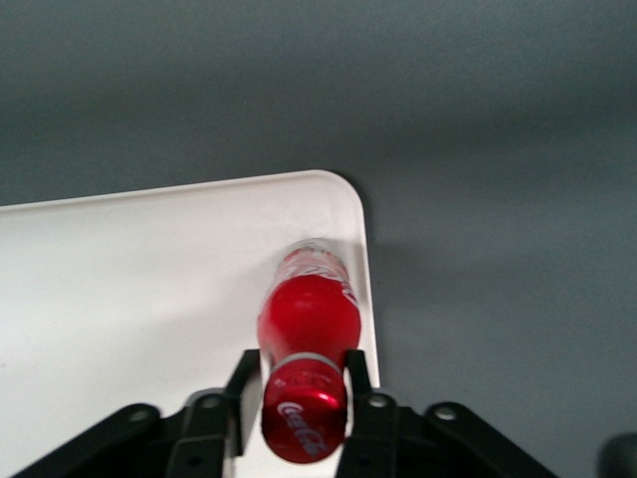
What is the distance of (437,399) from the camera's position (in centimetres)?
31.6

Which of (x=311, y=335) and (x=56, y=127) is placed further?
(x=56, y=127)

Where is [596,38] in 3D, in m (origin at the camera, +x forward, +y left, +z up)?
(0.269, -0.193, 0.142)

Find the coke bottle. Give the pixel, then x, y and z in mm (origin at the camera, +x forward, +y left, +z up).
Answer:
(309, 324), at (157, 6, -35)

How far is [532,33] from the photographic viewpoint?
0.27 m

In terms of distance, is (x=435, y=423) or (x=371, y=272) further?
(x=371, y=272)

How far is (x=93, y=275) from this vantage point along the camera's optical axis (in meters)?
0.30

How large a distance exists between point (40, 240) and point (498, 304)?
1.180ft

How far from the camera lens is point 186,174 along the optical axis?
0.935 feet

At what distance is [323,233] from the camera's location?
290mm

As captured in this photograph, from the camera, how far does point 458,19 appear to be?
26.6cm

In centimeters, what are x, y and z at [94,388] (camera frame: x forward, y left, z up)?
(31.3, 18.9, -12.3)

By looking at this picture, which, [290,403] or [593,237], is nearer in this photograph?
[290,403]

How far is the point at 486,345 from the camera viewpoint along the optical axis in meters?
0.31

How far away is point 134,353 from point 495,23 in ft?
1.21

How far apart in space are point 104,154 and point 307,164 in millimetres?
151

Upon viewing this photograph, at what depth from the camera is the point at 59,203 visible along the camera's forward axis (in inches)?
11.32

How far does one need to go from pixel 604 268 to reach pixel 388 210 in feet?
0.58
